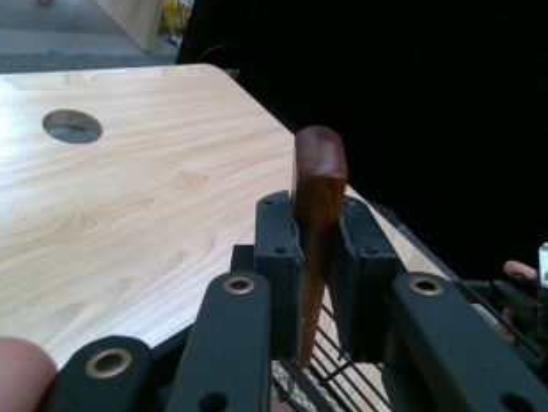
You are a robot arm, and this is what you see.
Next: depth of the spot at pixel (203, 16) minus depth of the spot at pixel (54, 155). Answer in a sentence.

I'd say 1.055 metres.

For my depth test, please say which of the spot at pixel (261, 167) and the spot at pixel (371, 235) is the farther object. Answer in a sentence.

That would be the spot at pixel (261, 167).

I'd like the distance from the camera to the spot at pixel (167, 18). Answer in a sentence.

It's about 1.945 metres away.

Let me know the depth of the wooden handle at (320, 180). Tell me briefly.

Roughly 0.085 metres from the viewpoint.

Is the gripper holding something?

Yes, it's holding a brown wooden piece between its jaws.

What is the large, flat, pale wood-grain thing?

A tabletop.

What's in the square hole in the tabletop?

The hole is round, not square.

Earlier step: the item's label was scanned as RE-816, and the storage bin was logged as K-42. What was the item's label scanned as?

The item's label was scanned as RE-816.

